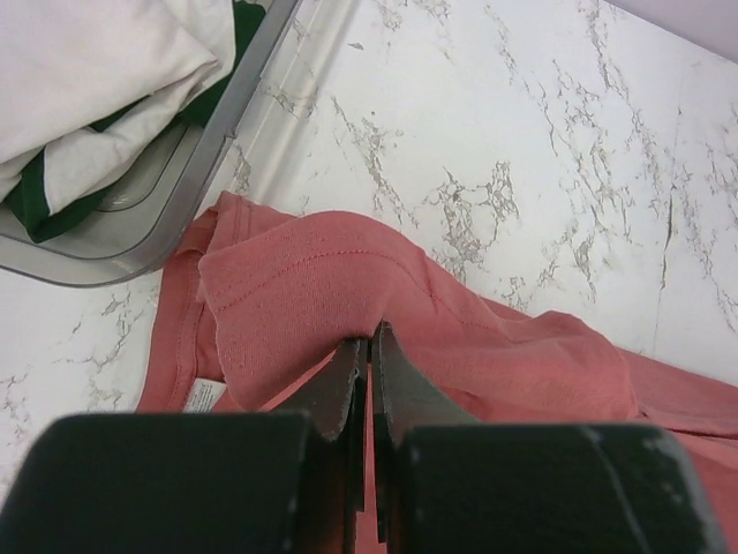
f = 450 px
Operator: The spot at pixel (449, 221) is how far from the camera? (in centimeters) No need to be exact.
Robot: 33 cm
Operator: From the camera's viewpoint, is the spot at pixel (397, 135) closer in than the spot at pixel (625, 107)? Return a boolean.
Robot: True
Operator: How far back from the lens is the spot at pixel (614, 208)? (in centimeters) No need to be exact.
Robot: 37 cm
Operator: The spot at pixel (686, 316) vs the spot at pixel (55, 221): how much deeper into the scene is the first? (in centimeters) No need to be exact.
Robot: 10 cm
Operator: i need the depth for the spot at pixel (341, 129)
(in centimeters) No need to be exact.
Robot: 34 cm
